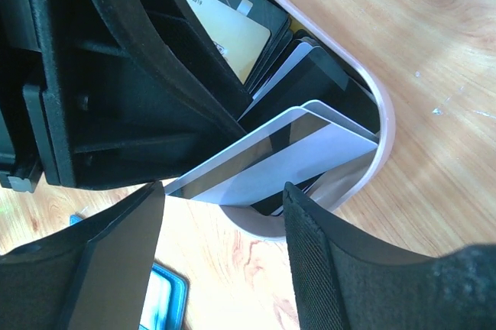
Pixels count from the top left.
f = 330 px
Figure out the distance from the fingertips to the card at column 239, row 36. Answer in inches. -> 3.5 inches
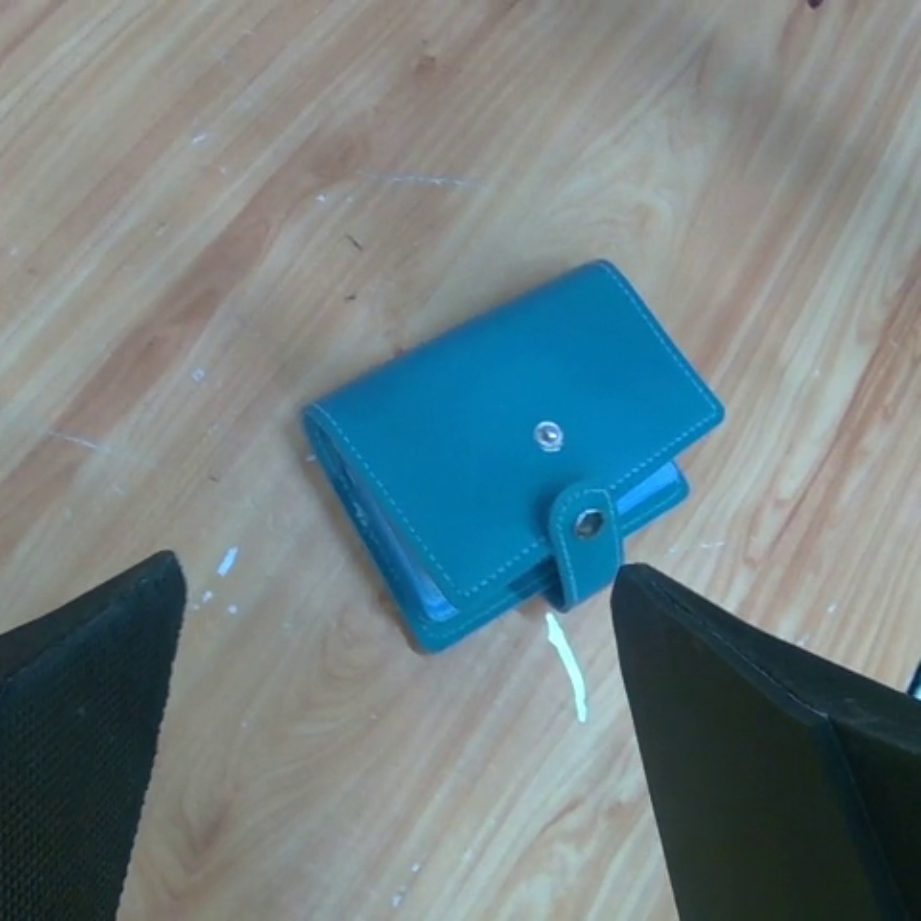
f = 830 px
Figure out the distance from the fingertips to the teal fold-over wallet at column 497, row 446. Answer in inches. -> 3.4 inches
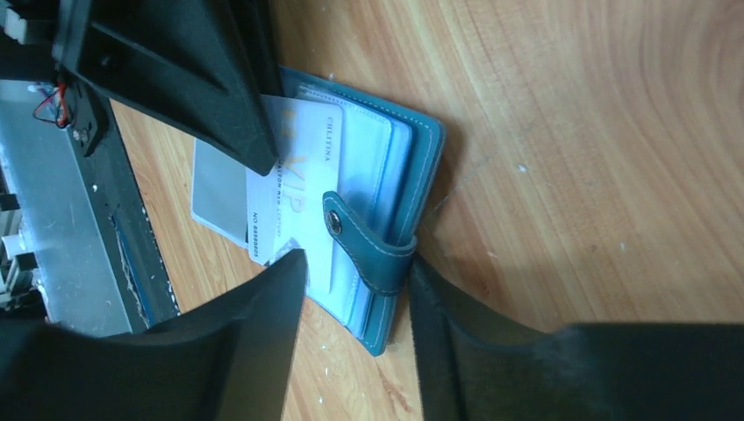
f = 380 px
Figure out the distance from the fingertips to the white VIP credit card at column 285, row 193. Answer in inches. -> 1.9 inches
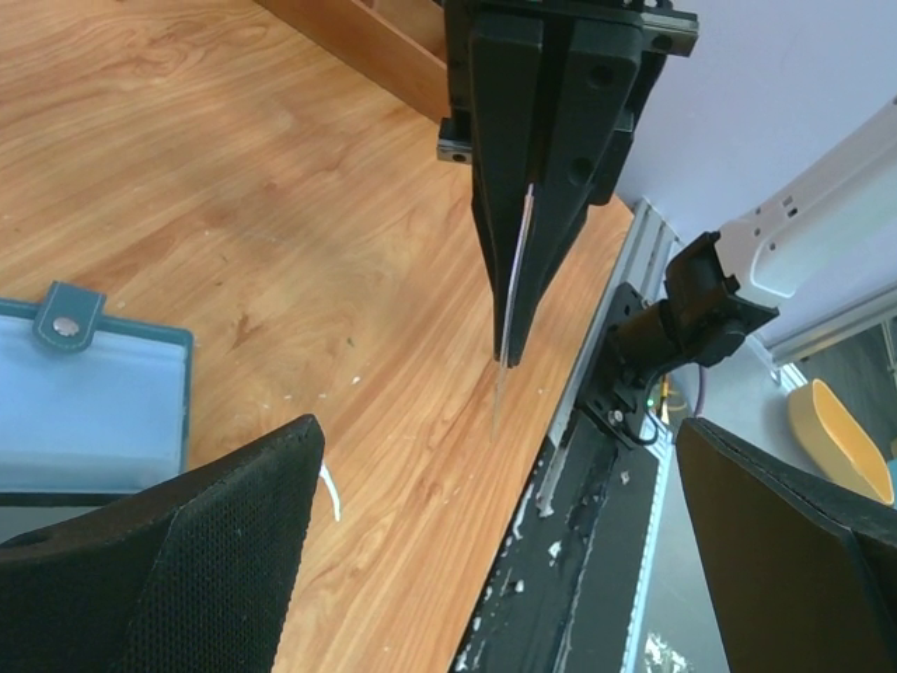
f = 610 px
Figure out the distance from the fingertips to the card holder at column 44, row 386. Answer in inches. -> 8.5 inches
